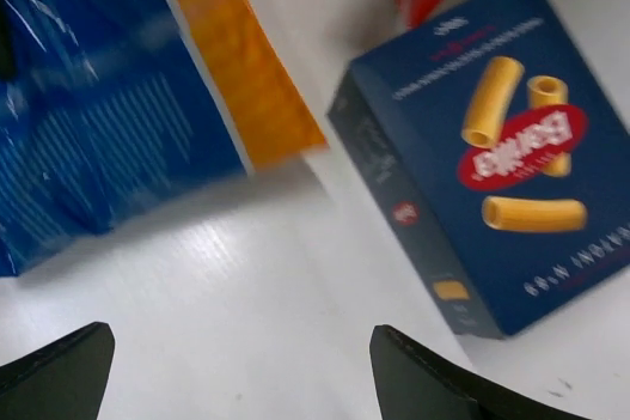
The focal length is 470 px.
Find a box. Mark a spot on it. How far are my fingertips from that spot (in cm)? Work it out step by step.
Where the fingertips would meet: pixel (239, 334), depth ≈ 14.9 cm
Box: pixel (477, 125), depth ≈ 28.3 cm
Forward = object depth - fingertip depth = 28.3 - 14.9 = 13.4 cm
Right of the fingertips ≈ 13.9 cm
Down from the fingertips ≈ -11.0 cm
Total distance = √(forward² + right² + down²) = √(13.4² + 13.9² + (-11.0)²) = 22.2 cm
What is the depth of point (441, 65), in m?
0.286
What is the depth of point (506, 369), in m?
0.349
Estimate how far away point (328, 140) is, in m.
0.357
